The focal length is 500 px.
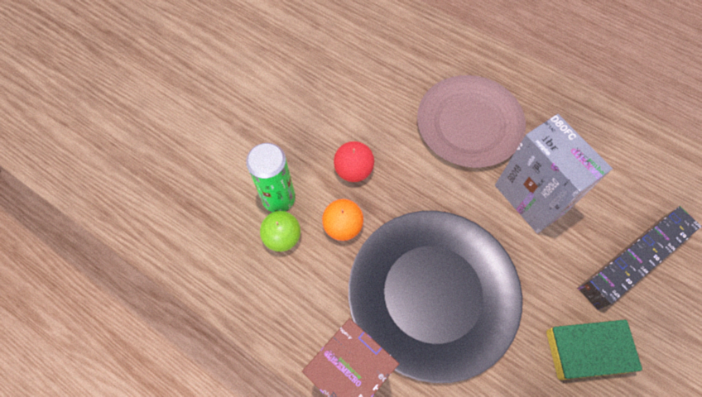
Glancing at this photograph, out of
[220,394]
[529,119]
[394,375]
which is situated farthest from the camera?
[220,394]

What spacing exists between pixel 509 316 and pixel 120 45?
809 mm

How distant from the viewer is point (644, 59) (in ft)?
6.41

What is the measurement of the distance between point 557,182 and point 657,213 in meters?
0.25

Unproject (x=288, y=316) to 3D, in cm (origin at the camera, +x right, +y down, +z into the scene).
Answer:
(-9.0, 16.9, 71.7)

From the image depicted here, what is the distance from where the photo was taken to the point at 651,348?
697 mm

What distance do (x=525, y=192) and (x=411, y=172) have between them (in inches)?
6.98

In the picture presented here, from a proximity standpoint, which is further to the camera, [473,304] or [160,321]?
[160,321]

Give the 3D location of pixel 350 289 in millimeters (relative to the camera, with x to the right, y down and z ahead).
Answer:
(-1, 129, 714)

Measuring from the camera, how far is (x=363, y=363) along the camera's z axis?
20.37 inches

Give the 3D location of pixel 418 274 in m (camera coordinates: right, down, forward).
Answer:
(0.099, 0.111, 0.736)

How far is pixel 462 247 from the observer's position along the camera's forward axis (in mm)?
749

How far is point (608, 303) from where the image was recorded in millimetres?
682

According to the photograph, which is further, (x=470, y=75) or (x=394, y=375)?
(x=470, y=75)

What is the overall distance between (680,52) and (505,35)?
26.81 inches

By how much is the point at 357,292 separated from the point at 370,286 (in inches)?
0.86

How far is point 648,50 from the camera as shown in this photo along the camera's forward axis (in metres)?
1.97

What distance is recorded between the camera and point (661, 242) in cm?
71.2

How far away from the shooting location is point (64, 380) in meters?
1.49

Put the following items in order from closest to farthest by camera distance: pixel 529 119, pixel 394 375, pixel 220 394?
pixel 394 375
pixel 529 119
pixel 220 394

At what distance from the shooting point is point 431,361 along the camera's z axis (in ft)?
2.23

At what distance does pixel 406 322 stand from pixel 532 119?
1.340 ft
